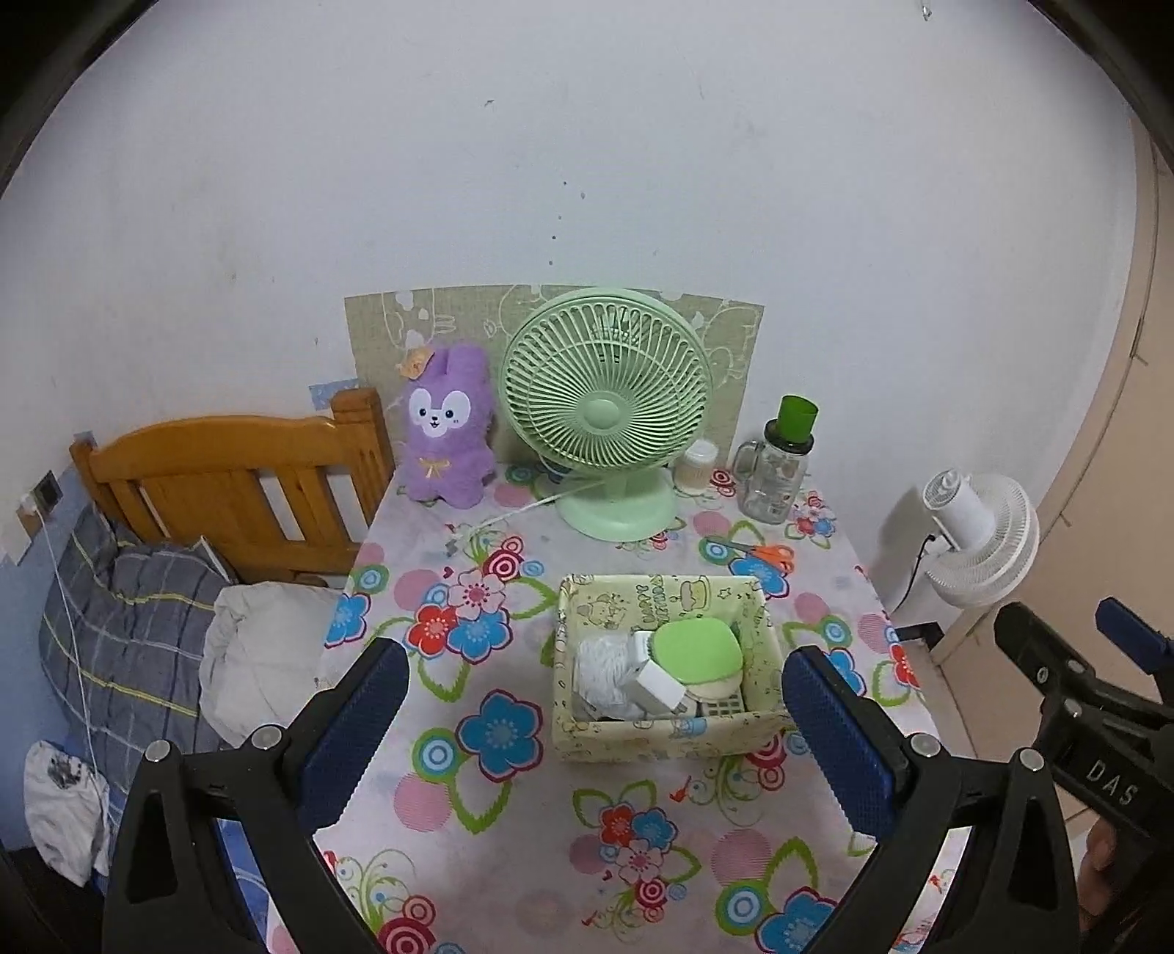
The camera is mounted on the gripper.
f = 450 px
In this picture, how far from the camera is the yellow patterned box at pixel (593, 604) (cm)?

Around 43.6 cm.

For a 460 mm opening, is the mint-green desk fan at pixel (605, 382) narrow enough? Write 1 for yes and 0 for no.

1

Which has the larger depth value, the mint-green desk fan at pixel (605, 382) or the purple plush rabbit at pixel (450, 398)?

The purple plush rabbit.

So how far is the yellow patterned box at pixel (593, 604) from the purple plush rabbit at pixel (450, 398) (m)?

Around 0.330 m.

